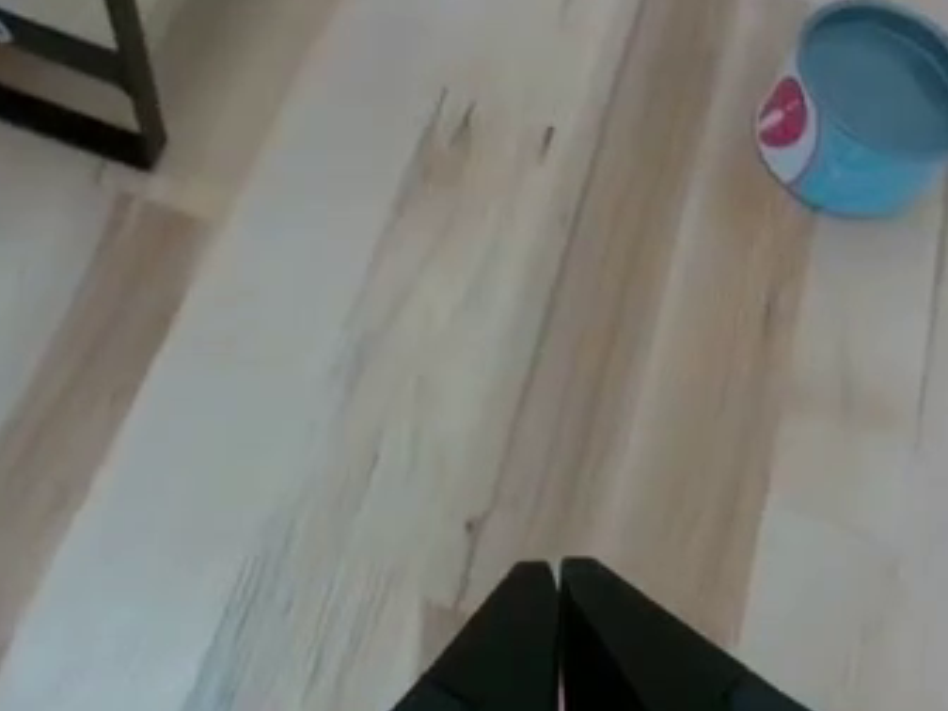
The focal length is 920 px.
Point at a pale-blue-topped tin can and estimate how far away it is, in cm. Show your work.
Pixel: (867, 119)
Edge pixels: (793, 193), (936, 26)
Apparent span = √((936 - 793)² + (193 - 26)²) = 220 px
Real span ≈ 7.3 cm
Depth = focal length · real span / apparent span = 920 · 7.3 / 220 = 30.5 cm
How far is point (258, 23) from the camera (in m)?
0.294
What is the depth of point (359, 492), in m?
0.245
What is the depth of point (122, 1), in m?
0.214
